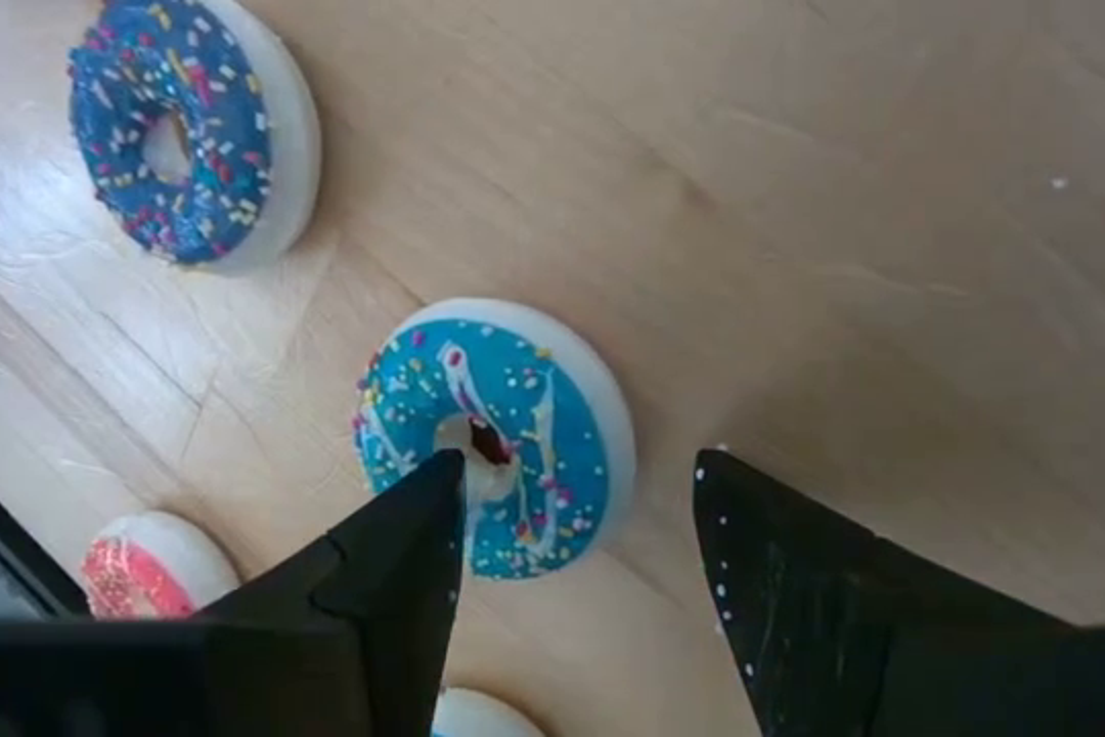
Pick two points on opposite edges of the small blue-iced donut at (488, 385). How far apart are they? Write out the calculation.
True size ≈ 4.5 cm
Opposite edges: (387, 340), (612, 524)
Size in the image = sqrt((612 - 387)^2 + (524 - 340)^2) = 291 px
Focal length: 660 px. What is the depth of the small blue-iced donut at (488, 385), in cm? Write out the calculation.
Depth = focal length * true size / size in the image = 660 * 4.5 / 291 = 10.2 cm
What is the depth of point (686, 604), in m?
0.115
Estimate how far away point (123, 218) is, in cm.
12.0
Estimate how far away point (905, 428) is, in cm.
9.0
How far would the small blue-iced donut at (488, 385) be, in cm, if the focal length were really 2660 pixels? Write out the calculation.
Depth = focal length * true size / size in the image = 2660 * 4.5 / 291 = 41.1 cm
